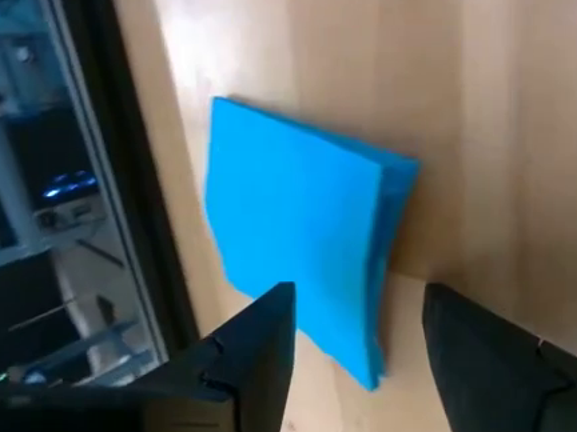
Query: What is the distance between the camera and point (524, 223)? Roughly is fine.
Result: 82 millimetres
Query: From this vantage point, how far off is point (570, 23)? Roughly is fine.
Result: 67 millimetres
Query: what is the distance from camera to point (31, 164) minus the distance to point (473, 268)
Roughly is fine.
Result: 2218 millimetres
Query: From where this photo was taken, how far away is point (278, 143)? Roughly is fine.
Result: 117 millimetres
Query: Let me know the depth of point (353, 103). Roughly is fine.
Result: 105 millimetres
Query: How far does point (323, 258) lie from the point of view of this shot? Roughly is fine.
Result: 116 millimetres
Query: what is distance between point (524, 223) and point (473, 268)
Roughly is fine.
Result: 17 millimetres
